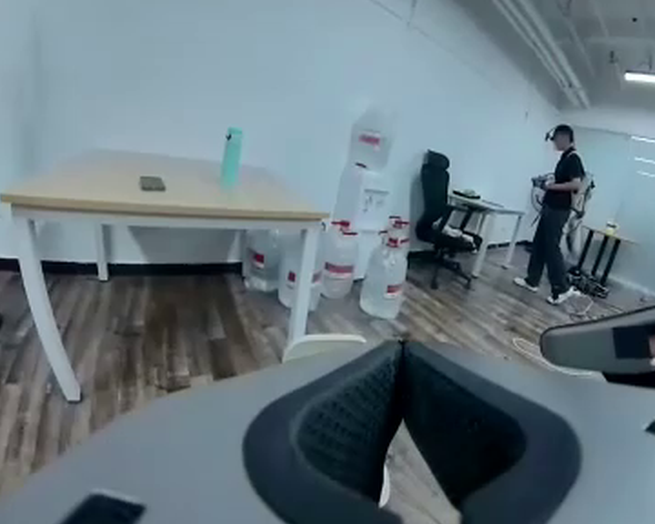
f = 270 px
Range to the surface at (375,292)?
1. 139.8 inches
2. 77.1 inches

2.

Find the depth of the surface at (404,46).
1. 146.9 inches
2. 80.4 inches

2.

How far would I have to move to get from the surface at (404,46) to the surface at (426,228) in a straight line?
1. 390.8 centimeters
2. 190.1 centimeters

2.

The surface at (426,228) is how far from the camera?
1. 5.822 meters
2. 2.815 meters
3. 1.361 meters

2.

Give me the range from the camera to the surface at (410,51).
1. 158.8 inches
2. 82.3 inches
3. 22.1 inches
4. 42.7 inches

2.

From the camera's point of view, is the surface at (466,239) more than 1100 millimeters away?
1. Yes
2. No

1.

